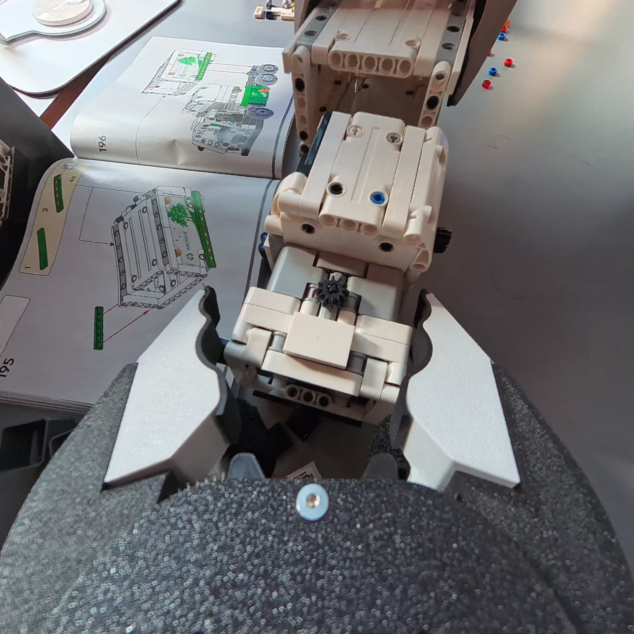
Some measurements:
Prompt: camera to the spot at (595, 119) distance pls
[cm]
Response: 25.4 centimetres

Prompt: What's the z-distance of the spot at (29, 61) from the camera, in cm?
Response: 27.4 centimetres

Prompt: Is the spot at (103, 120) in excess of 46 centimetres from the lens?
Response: no

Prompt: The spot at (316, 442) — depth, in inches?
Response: 6.3 inches

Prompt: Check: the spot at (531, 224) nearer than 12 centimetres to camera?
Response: no

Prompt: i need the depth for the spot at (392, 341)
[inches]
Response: 4.2 inches

